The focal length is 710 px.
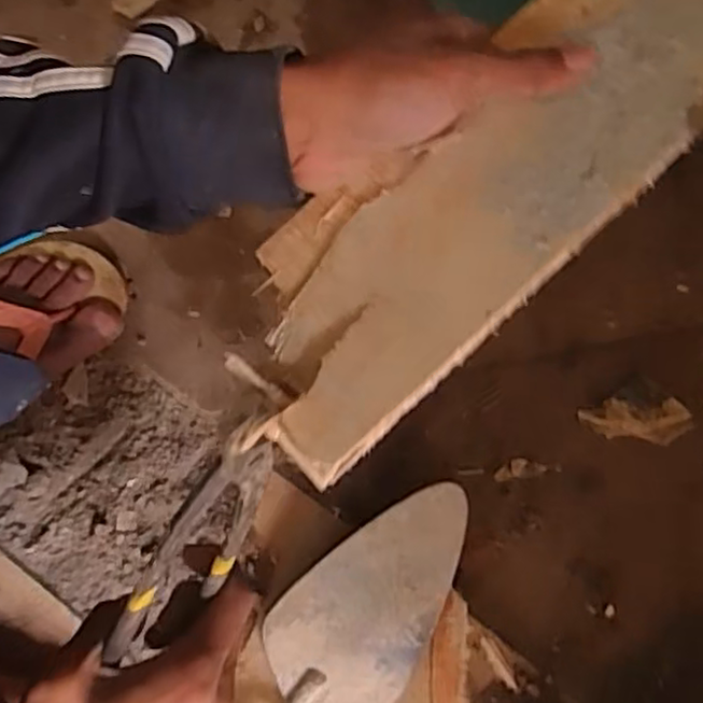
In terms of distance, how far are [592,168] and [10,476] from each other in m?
0.436

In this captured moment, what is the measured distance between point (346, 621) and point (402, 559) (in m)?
0.055

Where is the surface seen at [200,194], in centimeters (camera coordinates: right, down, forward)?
(-6.2, -6.5, 28.7)

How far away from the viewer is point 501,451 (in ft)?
1.602

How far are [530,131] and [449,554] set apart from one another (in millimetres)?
269

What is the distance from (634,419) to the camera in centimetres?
48.1

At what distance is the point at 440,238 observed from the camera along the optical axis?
26.3cm

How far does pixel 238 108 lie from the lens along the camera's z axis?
257 mm

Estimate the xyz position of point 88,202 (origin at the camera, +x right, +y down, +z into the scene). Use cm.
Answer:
(-11.2, -6.4, 29.7)

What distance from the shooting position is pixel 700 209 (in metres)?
0.493

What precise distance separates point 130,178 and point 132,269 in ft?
0.802

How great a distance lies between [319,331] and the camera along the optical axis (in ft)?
0.869

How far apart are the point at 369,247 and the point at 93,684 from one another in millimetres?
206

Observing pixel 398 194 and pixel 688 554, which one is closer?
pixel 398 194

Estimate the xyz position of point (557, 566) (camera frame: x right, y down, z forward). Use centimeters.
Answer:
(13.1, 13.4, 47.8)

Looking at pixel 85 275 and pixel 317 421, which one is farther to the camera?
pixel 85 275

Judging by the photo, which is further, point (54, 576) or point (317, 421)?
point (54, 576)

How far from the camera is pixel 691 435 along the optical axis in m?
0.480

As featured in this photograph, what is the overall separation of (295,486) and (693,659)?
0.265 metres

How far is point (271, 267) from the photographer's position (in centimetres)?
27.9

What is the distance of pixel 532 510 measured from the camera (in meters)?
0.482
